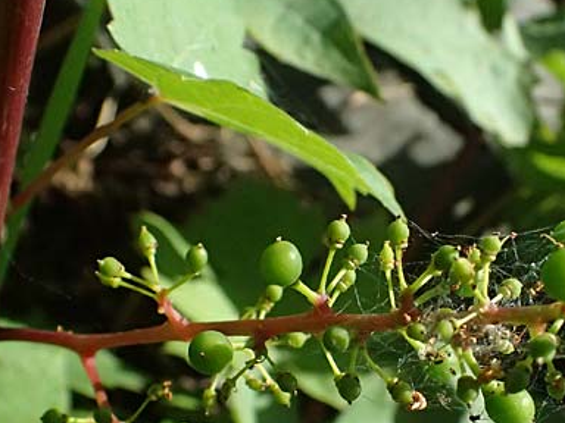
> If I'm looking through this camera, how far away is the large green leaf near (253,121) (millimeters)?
217 mm
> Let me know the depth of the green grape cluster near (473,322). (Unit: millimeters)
204 mm
